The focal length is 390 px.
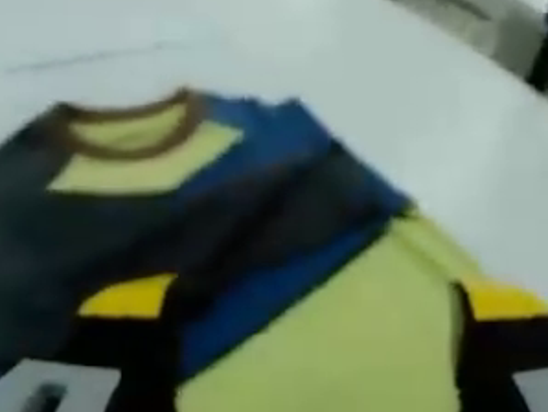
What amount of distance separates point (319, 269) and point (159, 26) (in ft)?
1.230

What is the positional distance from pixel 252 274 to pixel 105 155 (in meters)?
0.145

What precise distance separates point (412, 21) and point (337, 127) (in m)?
0.460

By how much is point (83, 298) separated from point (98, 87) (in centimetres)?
22.6

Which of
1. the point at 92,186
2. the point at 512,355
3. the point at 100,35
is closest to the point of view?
the point at 512,355

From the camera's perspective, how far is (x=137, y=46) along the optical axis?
1.321 feet

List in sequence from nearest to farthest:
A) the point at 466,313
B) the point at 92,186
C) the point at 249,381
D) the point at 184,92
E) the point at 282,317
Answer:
the point at 466,313
the point at 249,381
the point at 282,317
the point at 92,186
the point at 184,92

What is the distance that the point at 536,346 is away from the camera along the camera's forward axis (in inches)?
2.79

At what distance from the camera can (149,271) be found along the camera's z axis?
0.726 ft

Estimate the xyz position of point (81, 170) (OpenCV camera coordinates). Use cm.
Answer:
(-14.2, -2.0, 26.5)

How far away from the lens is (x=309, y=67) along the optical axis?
0.445 m

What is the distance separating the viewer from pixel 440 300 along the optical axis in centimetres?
24.9

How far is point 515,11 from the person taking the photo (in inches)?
63.56

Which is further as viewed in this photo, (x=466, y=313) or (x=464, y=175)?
(x=464, y=175)

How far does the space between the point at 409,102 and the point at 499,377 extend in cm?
41.7

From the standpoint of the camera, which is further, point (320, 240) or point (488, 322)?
point (320, 240)

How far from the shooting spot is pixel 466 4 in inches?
149.91

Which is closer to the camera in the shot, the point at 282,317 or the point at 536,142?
the point at 282,317

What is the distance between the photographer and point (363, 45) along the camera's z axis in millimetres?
529

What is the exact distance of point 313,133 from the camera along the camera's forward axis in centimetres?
34.0

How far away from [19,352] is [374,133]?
1.143ft

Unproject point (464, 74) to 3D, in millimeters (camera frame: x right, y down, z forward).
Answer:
(297, -196, 535)

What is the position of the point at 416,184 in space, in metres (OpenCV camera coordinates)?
(0.126, -0.016, 0.333)
